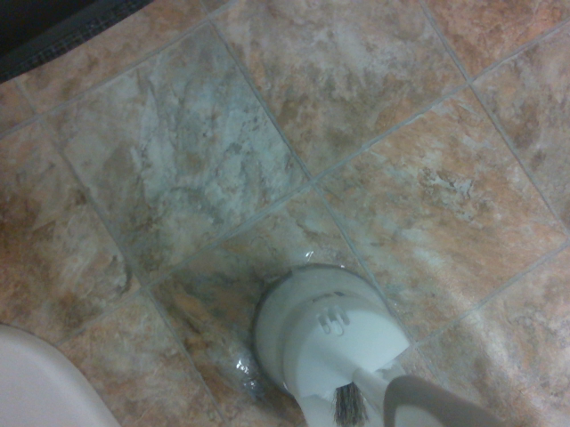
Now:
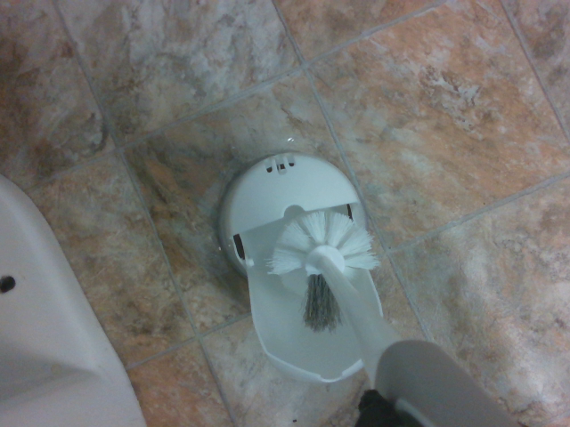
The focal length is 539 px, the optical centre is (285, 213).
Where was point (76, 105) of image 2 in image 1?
[96, 250]
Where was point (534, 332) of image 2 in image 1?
[555, 396]
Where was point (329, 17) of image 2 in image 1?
[330, 135]
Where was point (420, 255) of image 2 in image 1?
[446, 344]
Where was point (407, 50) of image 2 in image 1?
[404, 156]
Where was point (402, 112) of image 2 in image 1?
[408, 213]
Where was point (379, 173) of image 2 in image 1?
[397, 272]
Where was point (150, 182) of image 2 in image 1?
[182, 316]
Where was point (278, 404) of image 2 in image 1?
out of view
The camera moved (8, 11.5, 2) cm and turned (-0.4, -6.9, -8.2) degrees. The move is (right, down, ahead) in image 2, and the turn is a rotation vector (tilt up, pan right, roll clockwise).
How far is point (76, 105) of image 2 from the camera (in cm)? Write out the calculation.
In image 1: (96, 250)
Lens distortion: small
Without the rotation = (96, 250) rotated by (0.4, 6.9, 8.2) degrees = (163, 223)
Disparity in y = 223 - 105 = 118 px
Pixels from centre = 223 - 213 = 10 px
Depth = (focal length * move down - pixels from centre * move ahead) / disparity = (539 * 11.5 - 10 * 2) / 118 = (6198.5 - 20) / 118 = 6178.5 / 118 = 52.4 cm
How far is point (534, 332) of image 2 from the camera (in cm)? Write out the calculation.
In image 1: (555, 396)
Lens distortion: small
Without the rotation = (555, 396) rotated by (0.4, 6.9, 8.2) degrees = (609, 448)
Disparity in y = 448 - 332 = 116 px
Pixels from centre = 448 - 213 = 235 px
Depth = (focal length * move down - pixels from centre * move ahead) / disparity = (539 * 11.5 - 235 * 2) / 116 = (6198.5 - 470) / 116 = 5728.5 / 116 = 49.4 cm
